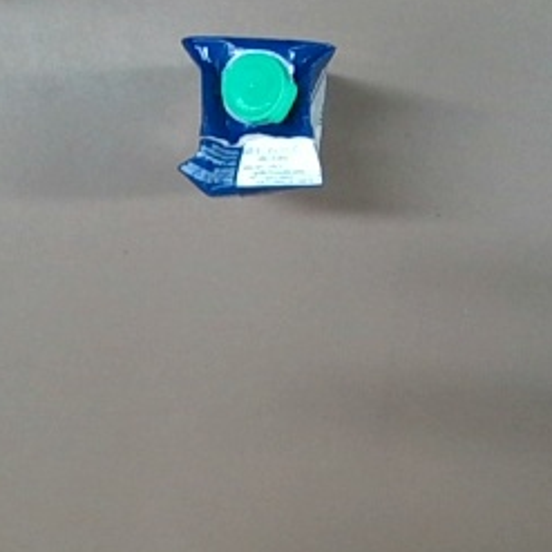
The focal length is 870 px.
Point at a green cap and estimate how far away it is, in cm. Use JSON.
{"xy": [260, 90], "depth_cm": 38.0}
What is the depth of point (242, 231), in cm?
59.4
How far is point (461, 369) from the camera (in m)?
0.608
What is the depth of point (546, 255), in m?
0.590
